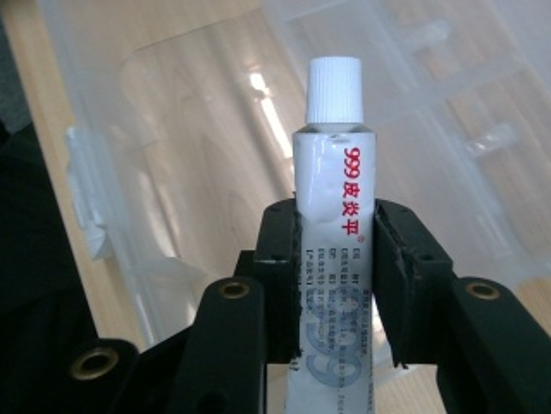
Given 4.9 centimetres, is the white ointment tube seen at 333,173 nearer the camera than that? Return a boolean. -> false
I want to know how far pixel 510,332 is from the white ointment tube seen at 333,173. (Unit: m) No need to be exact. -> 0.05 metres
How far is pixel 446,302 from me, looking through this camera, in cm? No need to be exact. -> 7 centimetres
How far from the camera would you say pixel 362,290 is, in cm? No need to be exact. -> 9 centimetres
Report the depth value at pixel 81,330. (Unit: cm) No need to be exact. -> 29 centimetres
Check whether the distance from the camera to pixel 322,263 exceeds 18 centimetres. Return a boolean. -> false
